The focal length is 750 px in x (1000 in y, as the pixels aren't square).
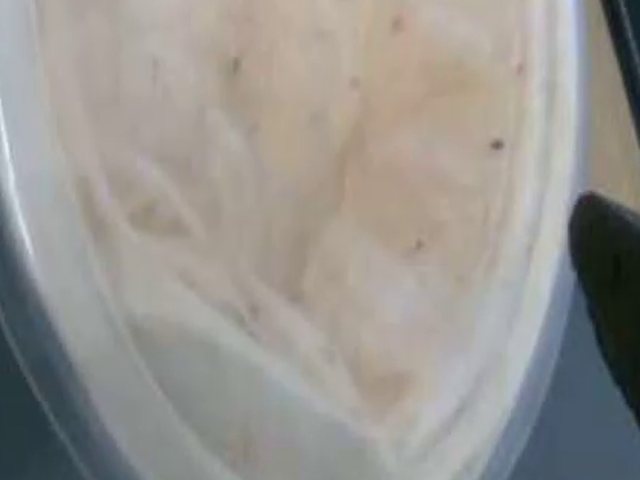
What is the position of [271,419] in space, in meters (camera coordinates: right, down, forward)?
(-0.007, 0.020, 0.111)

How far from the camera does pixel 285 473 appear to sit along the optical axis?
10.9 centimetres

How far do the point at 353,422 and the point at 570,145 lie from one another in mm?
84

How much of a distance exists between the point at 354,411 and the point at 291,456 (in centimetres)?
1.8

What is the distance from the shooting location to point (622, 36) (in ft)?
1.322

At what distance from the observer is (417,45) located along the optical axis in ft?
0.632

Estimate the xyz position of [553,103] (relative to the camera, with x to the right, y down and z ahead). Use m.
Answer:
(0.053, -0.024, 0.179)

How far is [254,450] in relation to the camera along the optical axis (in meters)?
0.107

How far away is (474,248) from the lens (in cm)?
16.1

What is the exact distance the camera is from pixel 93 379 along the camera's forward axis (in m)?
0.083

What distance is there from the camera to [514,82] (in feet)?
0.598

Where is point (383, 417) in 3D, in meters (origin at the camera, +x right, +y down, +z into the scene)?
(0.010, 0.022, 0.130)

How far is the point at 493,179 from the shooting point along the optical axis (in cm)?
17.1

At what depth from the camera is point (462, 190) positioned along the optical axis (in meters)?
0.170
